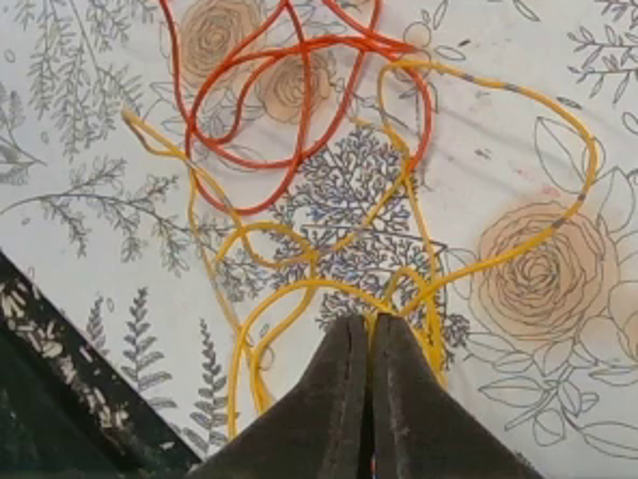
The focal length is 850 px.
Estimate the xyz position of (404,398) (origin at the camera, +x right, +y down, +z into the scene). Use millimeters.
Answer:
(10, 19, 102)

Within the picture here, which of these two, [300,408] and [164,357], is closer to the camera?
[300,408]

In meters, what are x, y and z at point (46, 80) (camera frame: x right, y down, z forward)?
(-0.108, -0.063, 0.345)

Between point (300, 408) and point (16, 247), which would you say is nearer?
point (300, 408)

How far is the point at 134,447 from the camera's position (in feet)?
0.97

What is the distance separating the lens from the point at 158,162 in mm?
306

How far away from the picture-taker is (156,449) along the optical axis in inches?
11.41

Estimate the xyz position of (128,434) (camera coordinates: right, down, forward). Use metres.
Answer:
(-0.066, 0.068, 0.300)

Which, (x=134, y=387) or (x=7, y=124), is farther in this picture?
(x=7, y=124)

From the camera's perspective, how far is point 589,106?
232mm

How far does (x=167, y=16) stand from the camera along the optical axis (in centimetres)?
32.0

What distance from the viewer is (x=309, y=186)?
27.2cm

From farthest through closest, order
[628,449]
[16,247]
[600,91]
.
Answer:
[16,247], [600,91], [628,449]

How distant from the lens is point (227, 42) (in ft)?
0.99

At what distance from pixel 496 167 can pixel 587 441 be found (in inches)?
3.15

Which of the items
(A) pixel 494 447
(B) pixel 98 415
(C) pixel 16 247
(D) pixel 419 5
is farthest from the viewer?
(C) pixel 16 247

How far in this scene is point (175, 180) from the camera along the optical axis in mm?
300

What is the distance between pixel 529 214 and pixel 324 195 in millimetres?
67

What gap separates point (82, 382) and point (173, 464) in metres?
0.06

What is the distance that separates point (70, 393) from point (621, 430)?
0.657 feet

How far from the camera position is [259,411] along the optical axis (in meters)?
0.26

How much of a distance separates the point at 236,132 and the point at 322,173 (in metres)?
0.04
